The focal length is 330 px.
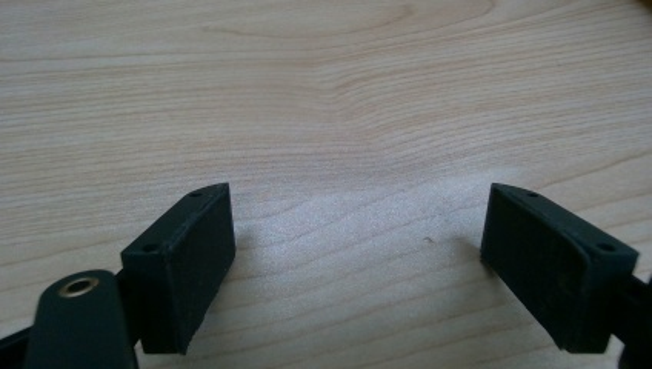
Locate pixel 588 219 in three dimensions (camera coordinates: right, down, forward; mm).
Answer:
(89, 12, 112)

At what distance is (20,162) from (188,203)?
94 millimetres

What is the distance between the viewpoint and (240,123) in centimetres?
13.1

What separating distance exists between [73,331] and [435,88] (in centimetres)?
13.8

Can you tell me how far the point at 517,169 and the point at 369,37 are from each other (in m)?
0.086

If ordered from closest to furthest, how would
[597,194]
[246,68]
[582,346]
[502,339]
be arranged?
1. [582,346]
2. [502,339]
3. [597,194]
4. [246,68]

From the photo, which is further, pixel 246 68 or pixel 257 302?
pixel 246 68

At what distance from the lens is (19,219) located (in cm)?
11.3

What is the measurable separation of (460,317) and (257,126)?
3.81 inches

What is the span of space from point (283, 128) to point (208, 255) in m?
0.066

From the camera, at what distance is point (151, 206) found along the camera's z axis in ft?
0.379

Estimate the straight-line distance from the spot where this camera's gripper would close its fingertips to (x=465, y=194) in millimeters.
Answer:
40

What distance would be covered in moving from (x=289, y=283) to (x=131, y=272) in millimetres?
51

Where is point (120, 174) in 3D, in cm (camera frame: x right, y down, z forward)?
(-7.5, -0.4, 12.1)

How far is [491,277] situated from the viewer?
10.5 cm

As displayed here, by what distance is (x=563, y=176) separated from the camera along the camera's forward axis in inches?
4.72

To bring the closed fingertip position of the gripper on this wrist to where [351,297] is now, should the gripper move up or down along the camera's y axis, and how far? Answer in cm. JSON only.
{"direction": "down", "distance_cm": 2.7}

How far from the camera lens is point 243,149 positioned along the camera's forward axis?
12.6 centimetres

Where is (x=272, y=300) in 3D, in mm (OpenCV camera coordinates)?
(-16, 35, 102)

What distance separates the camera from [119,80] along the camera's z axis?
14.1 cm

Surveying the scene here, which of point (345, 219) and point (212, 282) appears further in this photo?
point (345, 219)

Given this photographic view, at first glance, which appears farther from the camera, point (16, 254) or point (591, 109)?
point (591, 109)

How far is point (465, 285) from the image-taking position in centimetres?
10.3

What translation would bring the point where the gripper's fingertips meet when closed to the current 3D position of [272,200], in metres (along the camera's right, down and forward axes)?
(-0.028, -0.002, 0.003)

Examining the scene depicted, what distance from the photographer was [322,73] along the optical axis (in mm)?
143

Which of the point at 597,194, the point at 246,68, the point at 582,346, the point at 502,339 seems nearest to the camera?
the point at 582,346

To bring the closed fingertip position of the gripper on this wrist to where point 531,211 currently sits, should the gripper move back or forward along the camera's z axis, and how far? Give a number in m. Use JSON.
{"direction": "back", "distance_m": 0.040}
